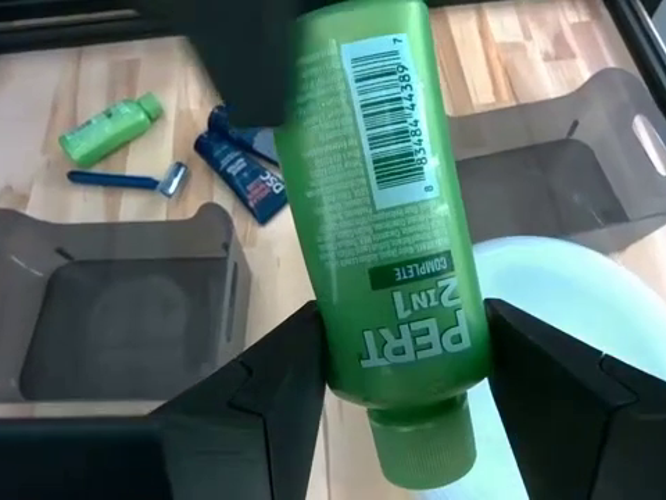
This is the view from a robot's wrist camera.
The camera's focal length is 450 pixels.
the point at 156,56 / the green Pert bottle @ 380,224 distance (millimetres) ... 526
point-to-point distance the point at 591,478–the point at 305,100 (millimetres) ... 77
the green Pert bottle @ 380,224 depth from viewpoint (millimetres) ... 85
